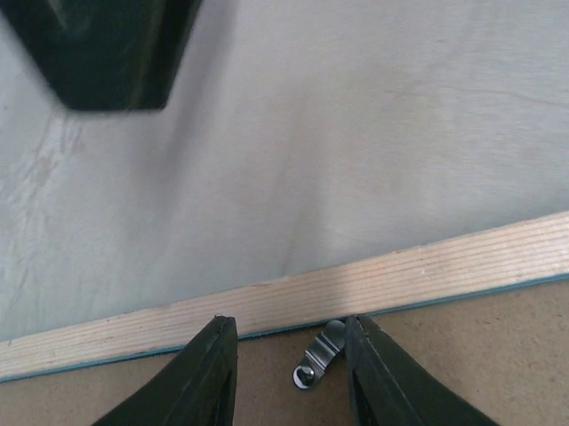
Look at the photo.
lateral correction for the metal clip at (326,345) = right
